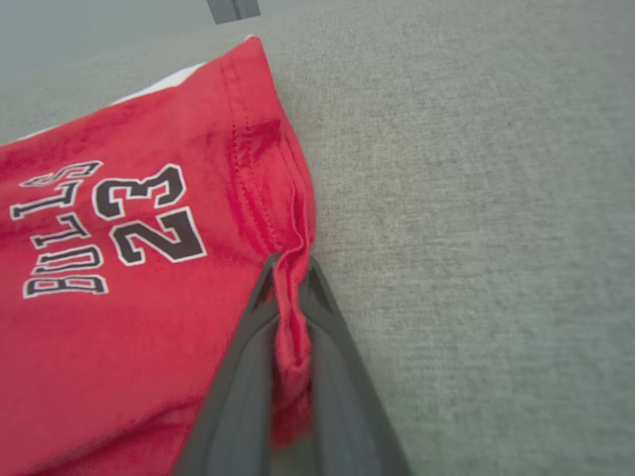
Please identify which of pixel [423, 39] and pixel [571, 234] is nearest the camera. pixel [571, 234]
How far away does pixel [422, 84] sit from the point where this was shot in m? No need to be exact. 0.14m
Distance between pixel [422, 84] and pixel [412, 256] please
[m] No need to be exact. 0.08m
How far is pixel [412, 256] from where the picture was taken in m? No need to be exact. 0.10m
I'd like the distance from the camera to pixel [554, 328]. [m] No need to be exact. 0.09m
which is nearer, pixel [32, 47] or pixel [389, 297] pixel [389, 297]
